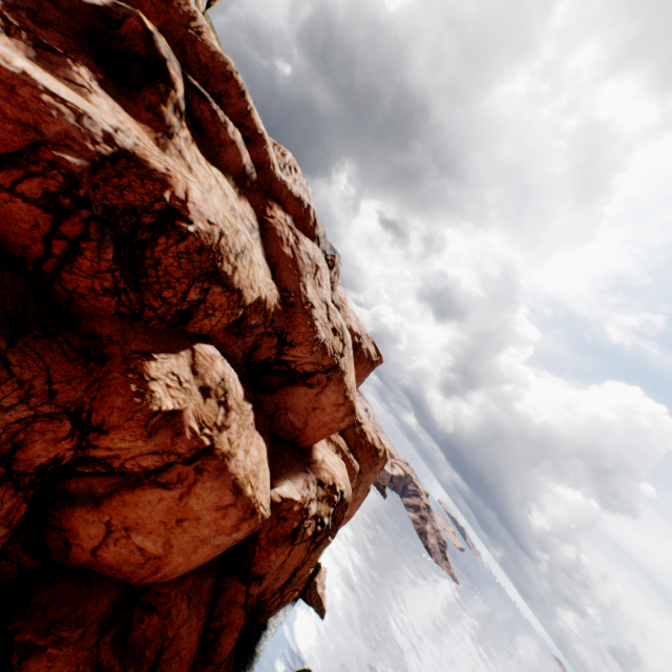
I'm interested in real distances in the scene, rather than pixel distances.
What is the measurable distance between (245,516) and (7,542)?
1232cm

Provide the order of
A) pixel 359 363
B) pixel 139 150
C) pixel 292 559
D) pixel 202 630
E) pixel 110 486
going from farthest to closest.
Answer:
1. pixel 359 363
2. pixel 292 559
3. pixel 202 630
4. pixel 110 486
5. pixel 139 150

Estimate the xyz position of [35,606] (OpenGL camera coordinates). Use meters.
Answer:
(-16.27, -14.62, -18.17)

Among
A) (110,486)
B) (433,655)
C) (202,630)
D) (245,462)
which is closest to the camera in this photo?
(110,486)

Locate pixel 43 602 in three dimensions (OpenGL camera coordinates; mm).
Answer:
(-16114, -14668, -18516)

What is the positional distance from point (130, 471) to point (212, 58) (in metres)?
32.5

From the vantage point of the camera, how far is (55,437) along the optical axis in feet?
54.8

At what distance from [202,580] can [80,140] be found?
28927 mm

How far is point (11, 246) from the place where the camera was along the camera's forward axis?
15977 mm

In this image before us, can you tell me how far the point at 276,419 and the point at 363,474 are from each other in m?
26.5

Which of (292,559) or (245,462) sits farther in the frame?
(292,559)

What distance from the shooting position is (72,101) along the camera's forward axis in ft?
53.8

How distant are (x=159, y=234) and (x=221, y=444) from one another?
1324 cm

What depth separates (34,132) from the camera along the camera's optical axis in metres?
15.3

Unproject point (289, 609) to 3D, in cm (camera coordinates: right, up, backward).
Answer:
(-571, -3340, -4103)

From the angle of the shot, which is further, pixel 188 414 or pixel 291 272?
pixel 291 272

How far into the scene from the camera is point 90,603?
1966 cm

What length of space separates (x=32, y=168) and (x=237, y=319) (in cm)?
1408

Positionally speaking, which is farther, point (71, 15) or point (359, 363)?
point (359, 363)

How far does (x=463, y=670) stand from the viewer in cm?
7788

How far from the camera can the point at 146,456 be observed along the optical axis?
18922 mm

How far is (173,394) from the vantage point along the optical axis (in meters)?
19.4

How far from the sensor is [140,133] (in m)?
20.6
